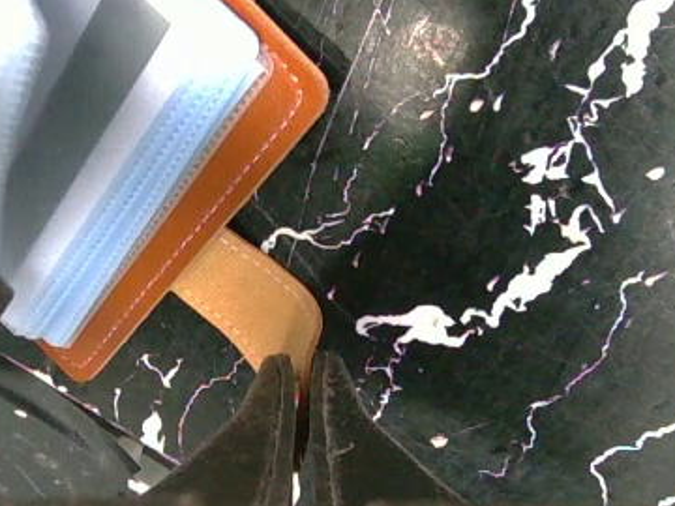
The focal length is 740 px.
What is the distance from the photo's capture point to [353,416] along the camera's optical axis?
0.106 metres

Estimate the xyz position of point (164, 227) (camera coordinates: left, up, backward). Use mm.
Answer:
(34, 5, -145)

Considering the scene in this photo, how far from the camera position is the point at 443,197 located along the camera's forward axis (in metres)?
0.138

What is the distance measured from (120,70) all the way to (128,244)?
3.7 centimetres

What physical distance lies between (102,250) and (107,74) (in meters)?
0.039

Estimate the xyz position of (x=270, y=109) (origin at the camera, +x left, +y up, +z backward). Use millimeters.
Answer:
(12, 25, -127)

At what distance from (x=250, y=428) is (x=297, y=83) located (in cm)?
5.9

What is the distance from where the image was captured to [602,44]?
11.8cm

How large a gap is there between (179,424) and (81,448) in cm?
4.5

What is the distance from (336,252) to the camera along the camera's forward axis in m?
0.150

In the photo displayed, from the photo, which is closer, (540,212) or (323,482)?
(323,482)

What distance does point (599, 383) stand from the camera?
0.474 ft

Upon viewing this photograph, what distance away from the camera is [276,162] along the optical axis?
133 mm

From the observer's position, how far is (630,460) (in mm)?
150

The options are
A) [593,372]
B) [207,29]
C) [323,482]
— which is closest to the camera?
[323,482]

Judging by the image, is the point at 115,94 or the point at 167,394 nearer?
the point at 115,94

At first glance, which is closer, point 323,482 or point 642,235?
point 323,482

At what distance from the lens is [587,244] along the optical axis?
0.436ft

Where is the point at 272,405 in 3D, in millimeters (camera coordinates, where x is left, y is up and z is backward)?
(10, -23, -111)

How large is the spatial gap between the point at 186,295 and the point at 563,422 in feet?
0.276

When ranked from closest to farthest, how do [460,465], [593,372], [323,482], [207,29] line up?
[323,482] < [207,29] < [593,372] < [460,465]

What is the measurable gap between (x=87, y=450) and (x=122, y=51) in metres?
0.132

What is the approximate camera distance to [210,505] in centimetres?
7.4
